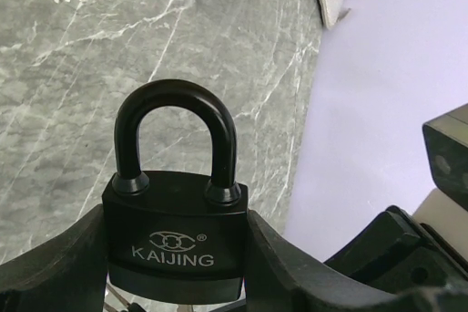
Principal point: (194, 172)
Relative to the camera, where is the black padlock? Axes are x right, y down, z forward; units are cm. -0.6, 1.8, 12.3
